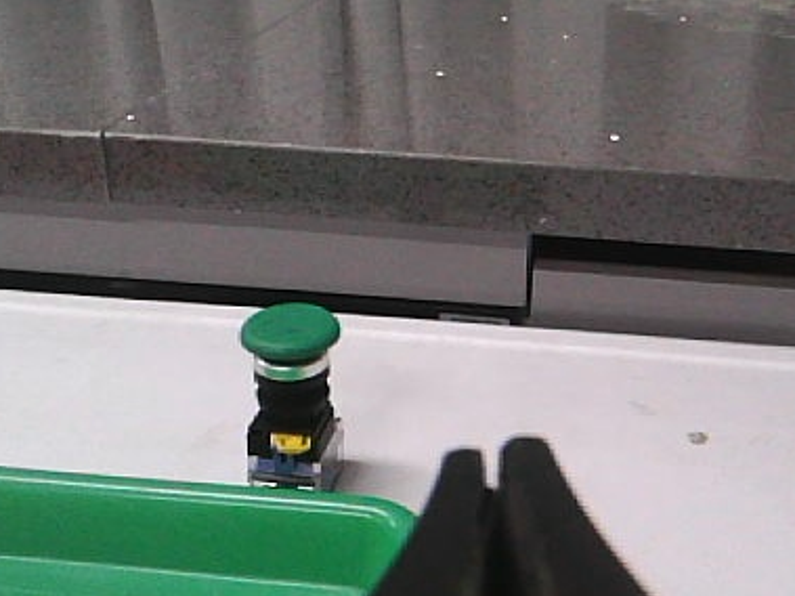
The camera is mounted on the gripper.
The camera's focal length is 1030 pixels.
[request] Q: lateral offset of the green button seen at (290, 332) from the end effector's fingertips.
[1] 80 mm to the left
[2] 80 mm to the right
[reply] 1
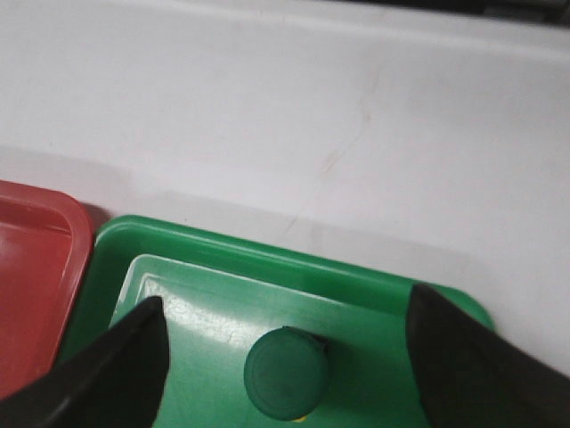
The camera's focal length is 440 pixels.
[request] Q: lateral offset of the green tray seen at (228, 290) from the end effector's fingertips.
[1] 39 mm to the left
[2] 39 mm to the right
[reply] 1
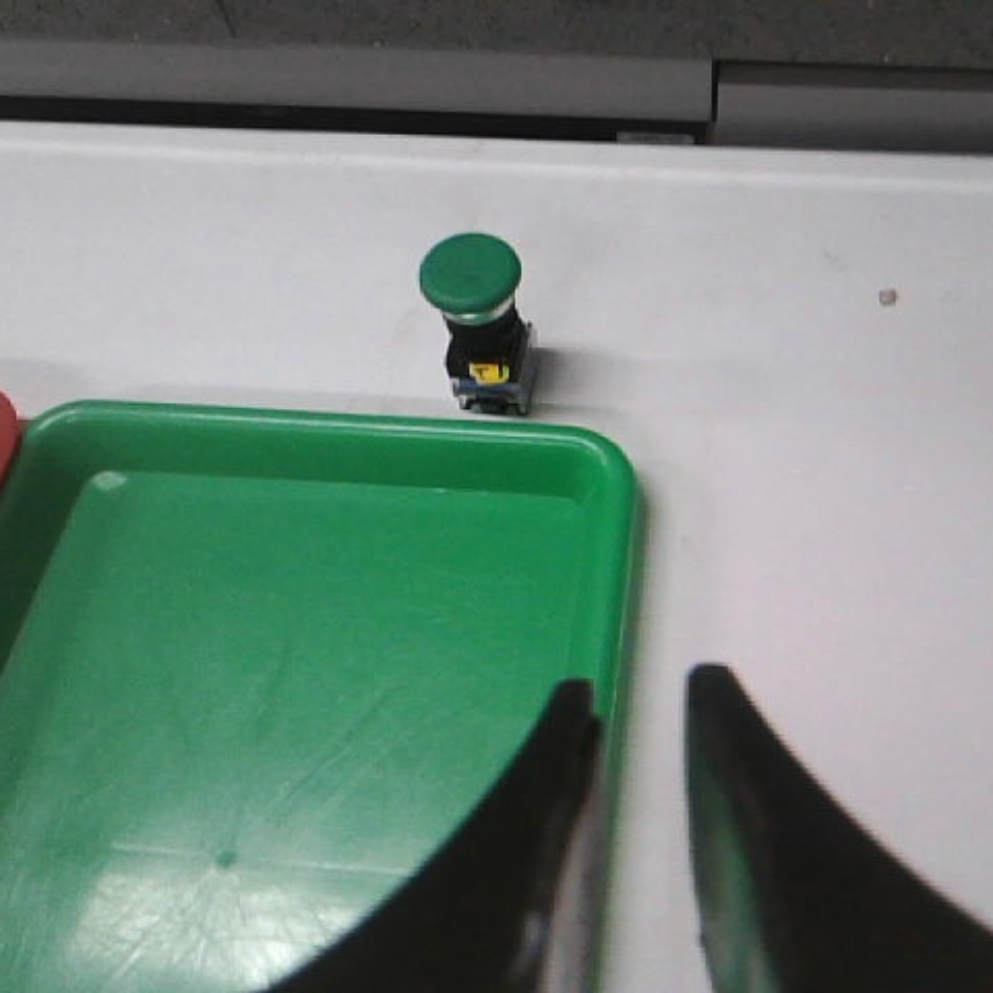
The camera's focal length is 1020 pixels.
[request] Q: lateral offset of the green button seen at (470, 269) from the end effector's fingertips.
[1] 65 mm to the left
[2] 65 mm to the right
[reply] 1
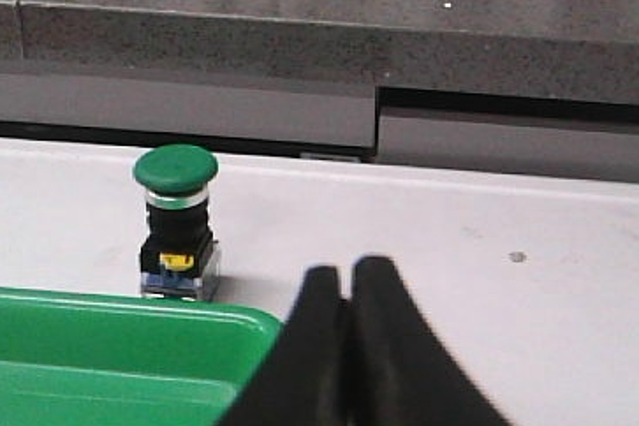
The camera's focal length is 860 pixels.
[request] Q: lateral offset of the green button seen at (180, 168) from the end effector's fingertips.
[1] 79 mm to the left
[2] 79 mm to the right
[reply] 1
